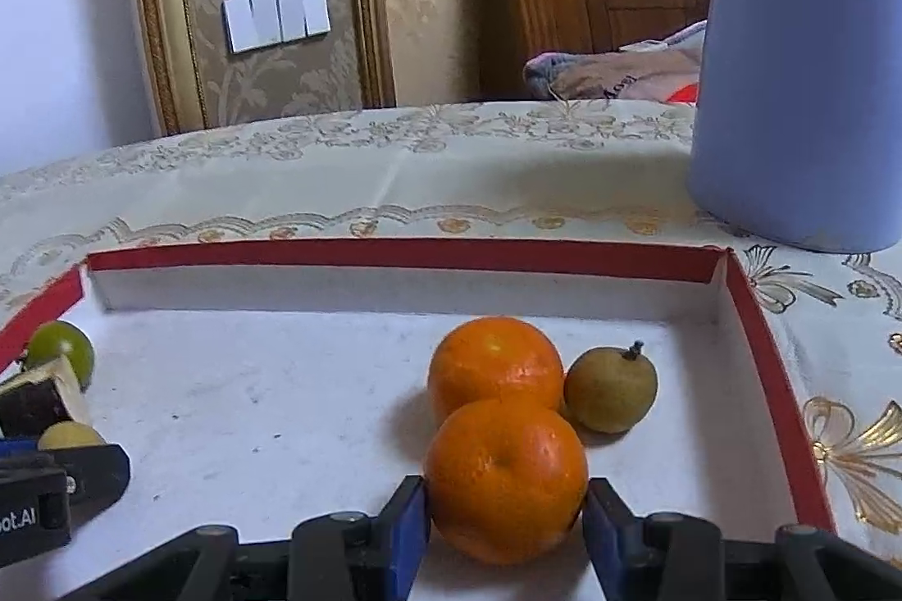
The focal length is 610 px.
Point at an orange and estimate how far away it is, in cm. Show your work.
Pixel: (507, 463)
Opposite edges: (505, 399), (505, 564)
Span in the image = 564 - 399 = 165 px
Real span: about 3.8 cm
Distance = focal length * real span / span in the image = 610 * 3.8 / 165 = 14.0 cm
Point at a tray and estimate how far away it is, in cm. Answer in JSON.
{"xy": [261, 378], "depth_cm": 23.5}
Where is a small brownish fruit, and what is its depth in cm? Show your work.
Pixel: (612, 385)
Opposite edges: (604, 347), (617, 433)
Span in the image = sqrt((617 - 604)^2 + (433 - 347)^2) = 87 px
Real span: about 2.8 cm
Distance = focal length * real span / span in the image = 610 * 2.8 / 87 = 19.6 cm
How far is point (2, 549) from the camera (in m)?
0.10
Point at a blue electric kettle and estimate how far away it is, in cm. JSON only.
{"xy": [817, 119], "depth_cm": 28.2}
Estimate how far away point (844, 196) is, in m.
0.30
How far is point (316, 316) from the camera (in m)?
0.27
